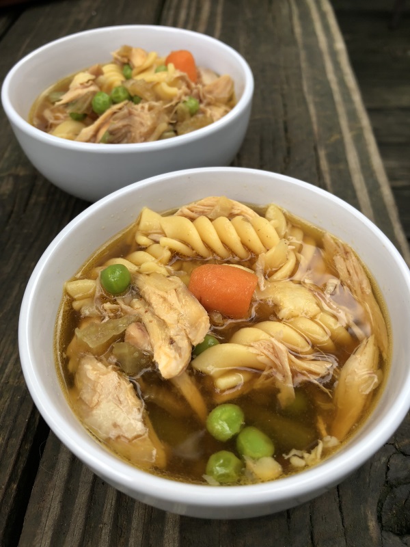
Test: the curved pasta noodle at <208, 234> width greater than 26 mm? (yes/no)

no

Test: the carrot chunk at <223, 288> width greater than 30 mm? (yes/no)

no

Please estimate the real-world length of the green pea at <254, 443>, taking its longest visible dimension. I need it in mm.

Around 11 mm long.

